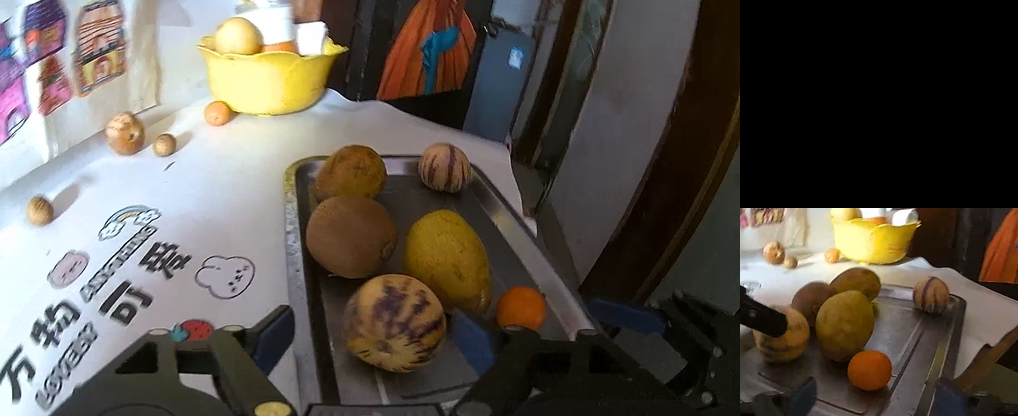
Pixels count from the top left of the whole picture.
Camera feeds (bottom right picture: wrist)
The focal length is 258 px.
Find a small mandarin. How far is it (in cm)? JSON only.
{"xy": [869, 370], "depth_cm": 18.2}
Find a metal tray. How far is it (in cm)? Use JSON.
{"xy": [941, 357], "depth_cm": 22.0}
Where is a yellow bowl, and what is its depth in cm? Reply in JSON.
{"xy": [876, 241], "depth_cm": 50.8}
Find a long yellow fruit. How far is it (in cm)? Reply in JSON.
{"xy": [844, 325], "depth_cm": 21.2}
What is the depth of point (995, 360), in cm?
28.0
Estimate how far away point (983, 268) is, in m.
0.846
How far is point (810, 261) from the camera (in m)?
0.560
